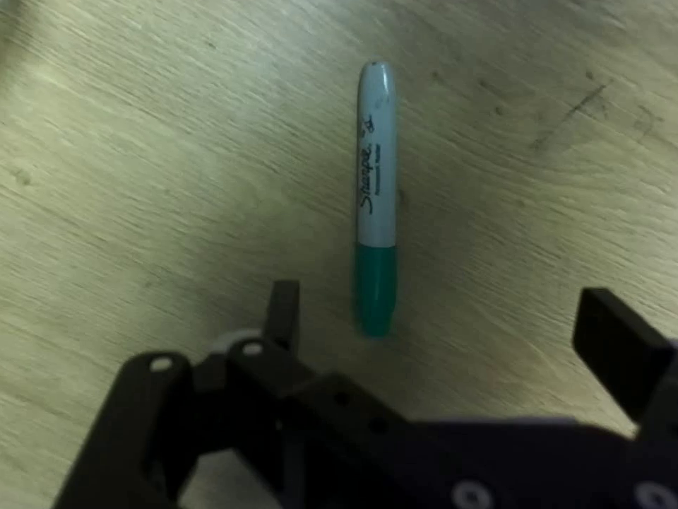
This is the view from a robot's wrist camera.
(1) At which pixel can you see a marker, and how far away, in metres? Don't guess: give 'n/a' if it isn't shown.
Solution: 376,199, 0.26 m
